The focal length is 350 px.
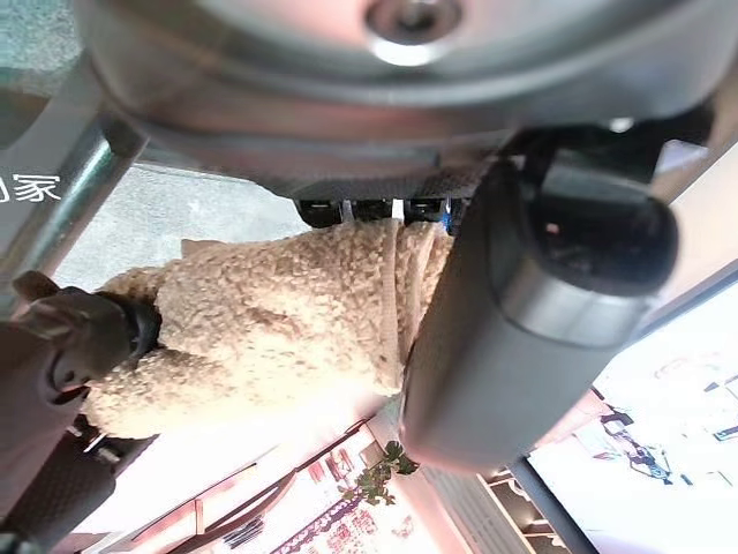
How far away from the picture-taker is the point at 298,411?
0.121m

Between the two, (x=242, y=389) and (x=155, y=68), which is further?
(x=242, y=389)

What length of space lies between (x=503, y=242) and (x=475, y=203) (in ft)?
0.039

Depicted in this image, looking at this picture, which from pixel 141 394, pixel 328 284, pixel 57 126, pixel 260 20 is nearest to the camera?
pixel 260 20

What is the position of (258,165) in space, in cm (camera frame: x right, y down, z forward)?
(-2.3, -2.3, 6.3)

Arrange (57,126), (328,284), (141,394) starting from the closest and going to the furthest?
(328,284) < (141,394) < (57,126)

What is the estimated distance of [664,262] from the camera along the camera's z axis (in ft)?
0.161

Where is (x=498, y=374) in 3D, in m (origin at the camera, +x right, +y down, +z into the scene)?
(0.020, 0.015, 0.064)

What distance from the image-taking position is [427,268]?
10.0 centimetres

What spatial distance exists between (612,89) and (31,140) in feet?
1.086

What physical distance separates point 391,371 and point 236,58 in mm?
78

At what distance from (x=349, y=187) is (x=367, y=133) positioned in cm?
3.3

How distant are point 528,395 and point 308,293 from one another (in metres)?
0.062

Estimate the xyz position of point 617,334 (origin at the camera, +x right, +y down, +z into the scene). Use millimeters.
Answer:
(34, 6, 52)

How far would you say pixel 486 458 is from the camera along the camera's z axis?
0.284 ft

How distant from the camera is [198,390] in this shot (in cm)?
12.2

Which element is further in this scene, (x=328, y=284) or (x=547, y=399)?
(x=328, y=284)

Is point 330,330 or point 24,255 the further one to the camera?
point 24,255

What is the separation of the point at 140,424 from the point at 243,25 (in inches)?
5.59

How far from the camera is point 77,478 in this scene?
0.547ft

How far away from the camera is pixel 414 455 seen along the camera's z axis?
97mm

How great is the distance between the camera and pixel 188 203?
769 millimetres

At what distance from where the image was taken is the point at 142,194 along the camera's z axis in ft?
2.287
